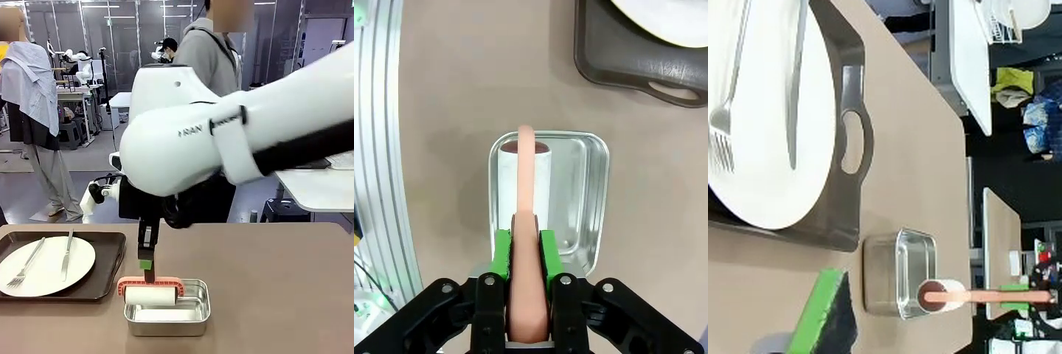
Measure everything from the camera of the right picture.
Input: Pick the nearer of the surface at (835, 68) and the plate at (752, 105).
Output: The plate at (752, 105)
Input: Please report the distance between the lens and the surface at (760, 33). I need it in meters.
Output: About 0.458 m
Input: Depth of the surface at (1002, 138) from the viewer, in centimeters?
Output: About 436.3 cm
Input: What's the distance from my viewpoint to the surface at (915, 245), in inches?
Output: About 30.4 in
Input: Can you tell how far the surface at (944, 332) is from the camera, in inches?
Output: About 39.9 in
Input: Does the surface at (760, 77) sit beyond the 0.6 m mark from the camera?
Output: No
